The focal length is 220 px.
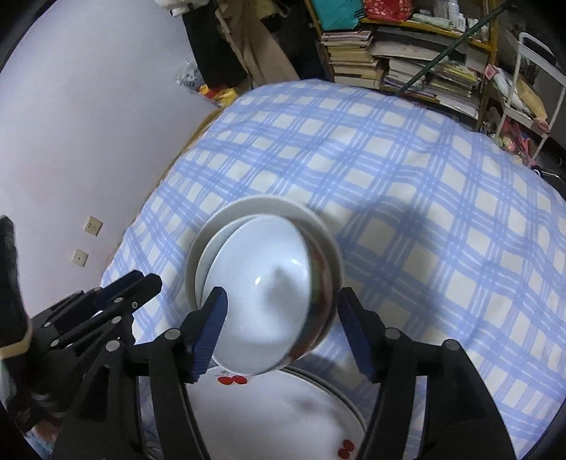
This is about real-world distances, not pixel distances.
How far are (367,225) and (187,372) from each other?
0.183 meters

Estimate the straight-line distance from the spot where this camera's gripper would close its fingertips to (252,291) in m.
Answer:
0.035

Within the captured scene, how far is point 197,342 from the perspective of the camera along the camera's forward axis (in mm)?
72

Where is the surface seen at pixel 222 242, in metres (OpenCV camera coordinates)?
(-0.051, 0.007, 0.179)

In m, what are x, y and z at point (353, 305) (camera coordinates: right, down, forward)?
(0.033, 0.033, 0.095)

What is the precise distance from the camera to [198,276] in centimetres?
17.8

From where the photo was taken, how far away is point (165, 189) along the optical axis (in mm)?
359

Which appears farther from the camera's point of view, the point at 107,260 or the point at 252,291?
the point at 107,260

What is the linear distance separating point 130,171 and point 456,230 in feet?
3.980

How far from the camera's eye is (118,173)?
82.1 centimetres

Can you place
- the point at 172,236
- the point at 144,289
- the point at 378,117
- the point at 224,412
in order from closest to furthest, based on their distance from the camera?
the point at 144,289, the point at 224,412, the point at 378,117, the point at 172,236

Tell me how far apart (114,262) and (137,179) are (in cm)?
78.2

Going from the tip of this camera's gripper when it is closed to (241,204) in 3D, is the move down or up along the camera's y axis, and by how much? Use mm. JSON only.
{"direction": "up", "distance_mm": 62}

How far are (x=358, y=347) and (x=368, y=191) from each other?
169mm

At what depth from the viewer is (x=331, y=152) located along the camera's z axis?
24.4cm

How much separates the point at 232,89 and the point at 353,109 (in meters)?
0.829

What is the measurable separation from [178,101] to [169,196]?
2.846 feet

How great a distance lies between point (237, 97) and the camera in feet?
2.861

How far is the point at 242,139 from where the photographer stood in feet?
1.025

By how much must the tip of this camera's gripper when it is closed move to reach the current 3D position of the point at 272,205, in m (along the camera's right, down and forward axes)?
(-0.009, -0.059, 0.040)

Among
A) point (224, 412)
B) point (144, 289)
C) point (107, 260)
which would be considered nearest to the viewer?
point (144, 289)

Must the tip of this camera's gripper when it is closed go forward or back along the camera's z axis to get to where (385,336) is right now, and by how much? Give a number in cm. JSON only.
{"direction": "back", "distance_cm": 5.9}

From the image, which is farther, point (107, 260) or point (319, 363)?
point (107, 260)

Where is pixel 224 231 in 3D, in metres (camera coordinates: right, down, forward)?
(-0.048, -0.003, 0.177)

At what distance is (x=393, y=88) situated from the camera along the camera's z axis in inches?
25.79

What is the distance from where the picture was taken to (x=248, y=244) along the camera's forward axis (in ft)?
0.533

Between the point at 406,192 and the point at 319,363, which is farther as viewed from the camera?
the point at 406,192
